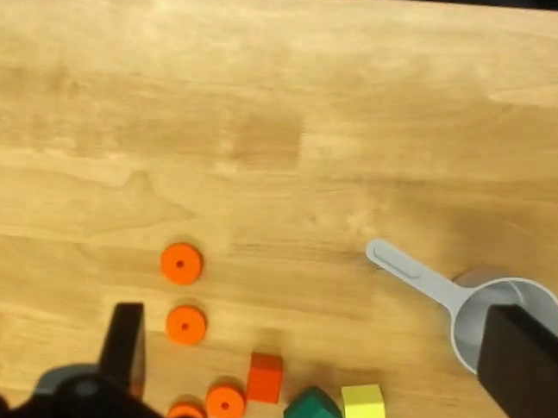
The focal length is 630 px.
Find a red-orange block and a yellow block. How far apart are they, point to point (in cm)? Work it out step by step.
Red-orange block: pixel (265, 378), depth ≈ 55.3 cm
Yellow block: pixel (364, 408), depth ≈ 55.3 cm
Offset across the image ≈ 9.1 cm
Depth offset = 55.3 - 55.3 = 0.0 cm
Straight-line distance = √(offset across the image² + depth offset²) = √(9.1² + 0.0²) = 9.1 cm
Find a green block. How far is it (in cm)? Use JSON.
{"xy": [312, 416], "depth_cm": 54.9}
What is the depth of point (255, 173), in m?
0.544
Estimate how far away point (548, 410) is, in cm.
13.2
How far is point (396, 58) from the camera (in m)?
0.511
